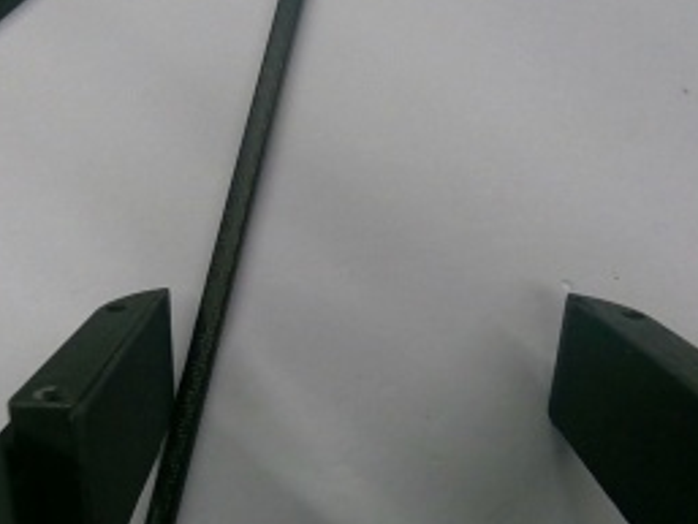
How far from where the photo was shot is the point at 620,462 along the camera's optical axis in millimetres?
76

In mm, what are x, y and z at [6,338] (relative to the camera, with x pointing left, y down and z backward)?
(64, 14, -104)

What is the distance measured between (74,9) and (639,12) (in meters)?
0.127

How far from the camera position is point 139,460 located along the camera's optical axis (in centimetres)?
7.4

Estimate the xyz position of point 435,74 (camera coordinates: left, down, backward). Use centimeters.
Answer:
(-1.8, -4.0, -13.0)

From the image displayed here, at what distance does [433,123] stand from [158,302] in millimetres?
71

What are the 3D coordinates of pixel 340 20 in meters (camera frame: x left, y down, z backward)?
(0.002, -0.054, -0.133)

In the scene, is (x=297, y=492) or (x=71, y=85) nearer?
(x=297, y=492)

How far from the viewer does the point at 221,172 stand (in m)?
0.119

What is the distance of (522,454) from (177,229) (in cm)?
7.7

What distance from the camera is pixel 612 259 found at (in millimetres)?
120

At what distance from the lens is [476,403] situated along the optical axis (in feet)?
0.355

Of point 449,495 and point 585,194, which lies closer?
point 449,495

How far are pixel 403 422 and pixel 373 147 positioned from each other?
5.5 cm

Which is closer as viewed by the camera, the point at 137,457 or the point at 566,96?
the point at 137,457

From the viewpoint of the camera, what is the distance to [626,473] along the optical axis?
2.96 inches

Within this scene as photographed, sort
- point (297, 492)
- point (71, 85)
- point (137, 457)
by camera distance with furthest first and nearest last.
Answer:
point (71, 85)
point (297, 492)
point (137, 457)

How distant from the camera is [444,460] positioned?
104mm

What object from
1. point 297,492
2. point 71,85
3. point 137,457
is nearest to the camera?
point 137,457

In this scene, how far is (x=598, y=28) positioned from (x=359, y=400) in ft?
0.325

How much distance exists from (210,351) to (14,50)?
8.0 cm

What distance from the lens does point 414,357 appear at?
0.110 m

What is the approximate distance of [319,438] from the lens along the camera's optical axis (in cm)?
10.4
